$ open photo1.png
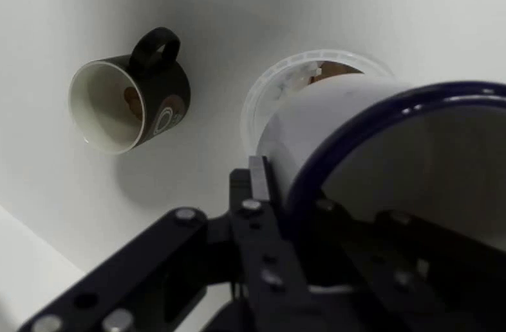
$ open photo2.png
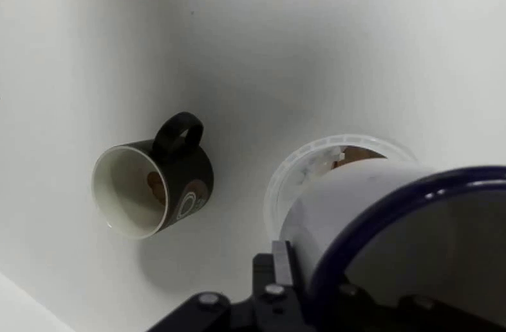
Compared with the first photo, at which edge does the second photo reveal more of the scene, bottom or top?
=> Top.
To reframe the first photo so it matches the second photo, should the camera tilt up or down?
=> Up.
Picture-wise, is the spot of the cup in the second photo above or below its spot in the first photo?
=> Below.
